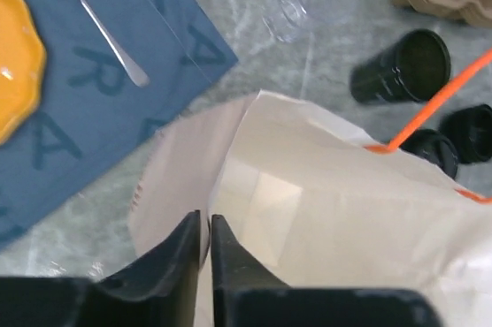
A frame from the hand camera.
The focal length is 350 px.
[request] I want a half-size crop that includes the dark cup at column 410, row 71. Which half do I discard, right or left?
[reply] Left.
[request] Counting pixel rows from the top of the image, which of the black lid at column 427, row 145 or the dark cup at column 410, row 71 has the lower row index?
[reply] The dark cup.
